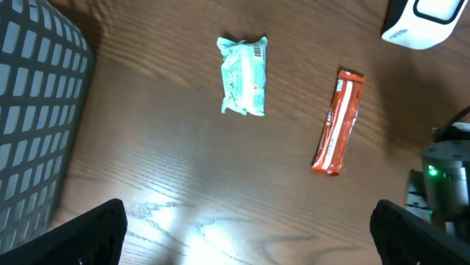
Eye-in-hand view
Prompt: To reach the white barcode scanner @ (429, 1), how far do I go left or right, up or down, forward or back?
Response: right 26.8 centimetres, up 6.7 centimetres, forward 34.2 centimetres

Prompt: How far in the gripper's pointing direction does the teal snack packet @ (244, 55) lie beyond the fingertips?
Response: 31.8 centimetres

Prompt: right shift needed to reach the orange packet @ (343, 113)? Return a boolean.
Response: true

Prompt: Quick one: depth of the orange packet @ (343, 113)?
Response: 44.0 centimetres

